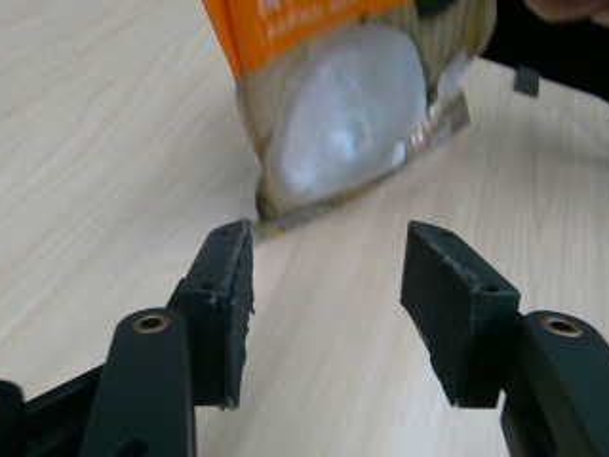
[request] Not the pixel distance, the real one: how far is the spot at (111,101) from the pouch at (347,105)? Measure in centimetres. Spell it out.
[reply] Seventeen centimetres.
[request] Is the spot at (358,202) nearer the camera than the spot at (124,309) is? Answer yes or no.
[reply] No.
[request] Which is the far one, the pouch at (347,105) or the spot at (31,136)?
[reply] The spot at (31,136).
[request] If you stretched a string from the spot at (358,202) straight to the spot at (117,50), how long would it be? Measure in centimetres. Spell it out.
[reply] Twenty-two centimetres.
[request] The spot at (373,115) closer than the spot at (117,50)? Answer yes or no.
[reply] Yes.
